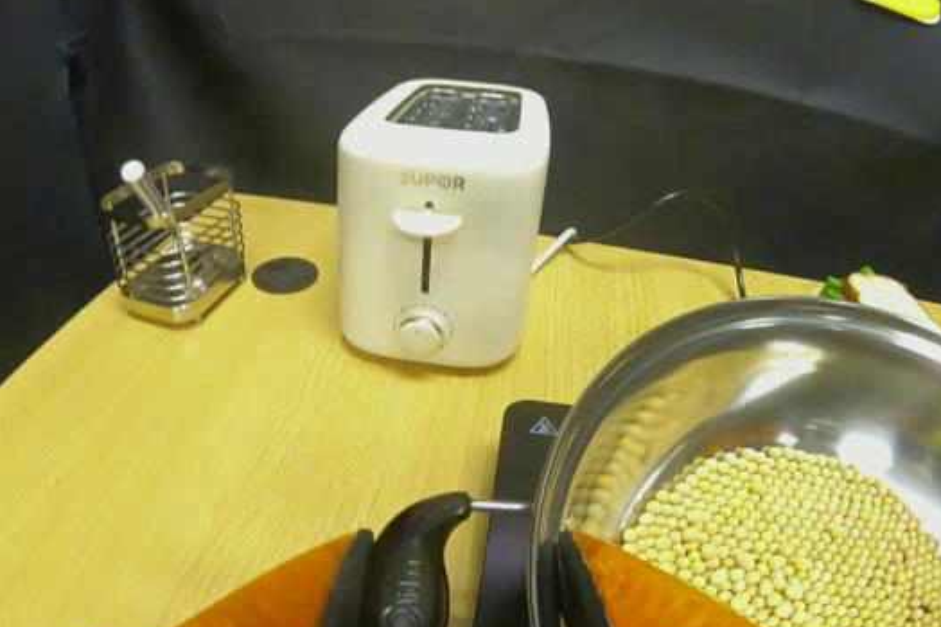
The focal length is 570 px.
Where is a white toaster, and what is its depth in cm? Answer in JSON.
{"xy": [442, 158], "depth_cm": 28.8}
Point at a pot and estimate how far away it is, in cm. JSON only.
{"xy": [810, 374], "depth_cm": 22.5}
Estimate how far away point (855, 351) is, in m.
0.221
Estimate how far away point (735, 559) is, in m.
0.174
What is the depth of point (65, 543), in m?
0.200
